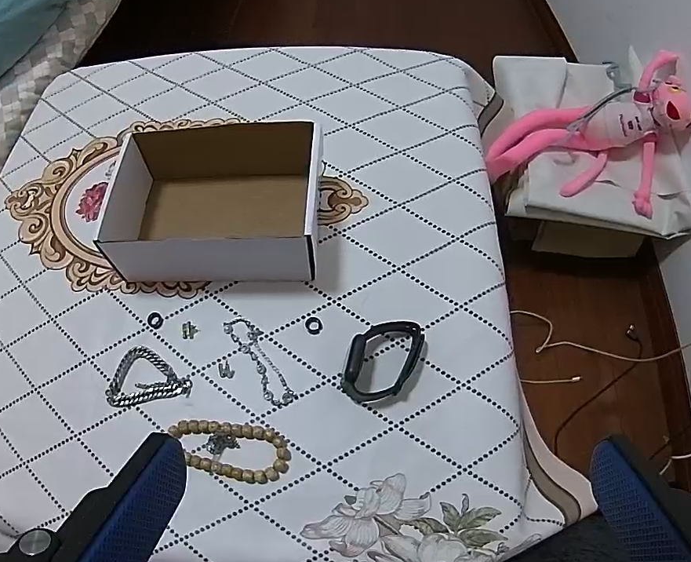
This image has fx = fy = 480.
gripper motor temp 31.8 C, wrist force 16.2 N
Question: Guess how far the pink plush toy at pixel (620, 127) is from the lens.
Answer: 75.0 centimeters

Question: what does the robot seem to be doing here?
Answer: Probably putting small accessories into a box

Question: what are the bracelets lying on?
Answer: A table with a patterned white tablecloth

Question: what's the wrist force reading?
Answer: 16.2 N

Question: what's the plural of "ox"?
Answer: Oxen

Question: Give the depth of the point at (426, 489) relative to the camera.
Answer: 33.3 centimeters

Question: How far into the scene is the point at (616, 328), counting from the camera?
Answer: 84.7 centimeters

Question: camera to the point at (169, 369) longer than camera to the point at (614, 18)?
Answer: no

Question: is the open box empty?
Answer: Yes, it's empty.

